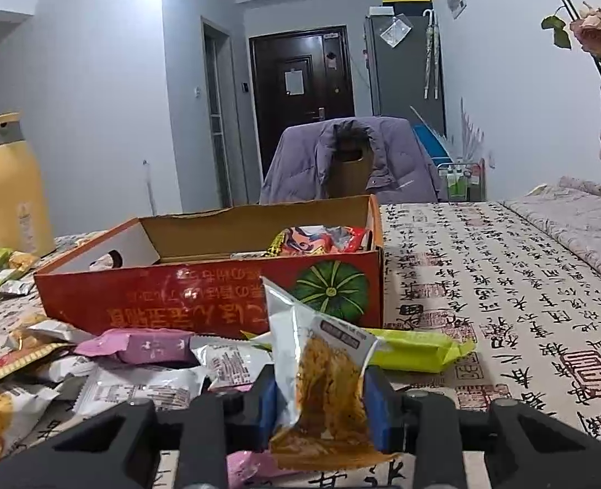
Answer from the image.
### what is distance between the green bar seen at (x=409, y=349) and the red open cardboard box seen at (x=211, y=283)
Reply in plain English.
Approximately 15.7 centimetres.

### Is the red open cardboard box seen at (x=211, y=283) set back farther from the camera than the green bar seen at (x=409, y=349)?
Yes

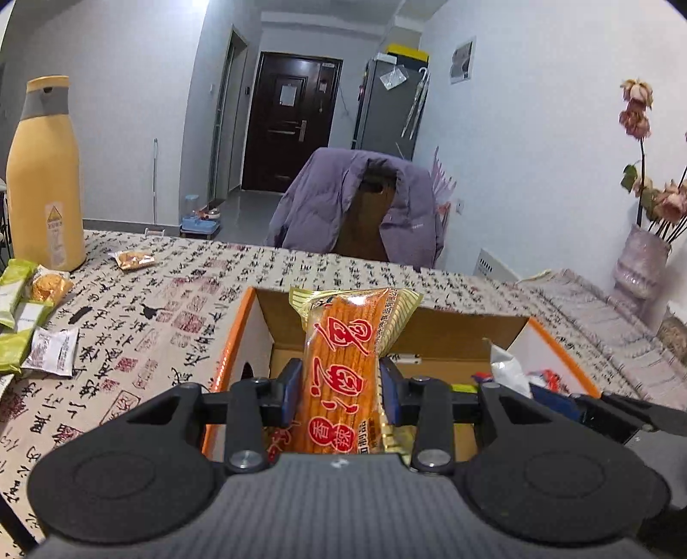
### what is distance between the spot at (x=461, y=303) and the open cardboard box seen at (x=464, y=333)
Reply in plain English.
Approximately 18.3 centimetres.

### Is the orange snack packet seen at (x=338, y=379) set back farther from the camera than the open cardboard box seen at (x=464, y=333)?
No

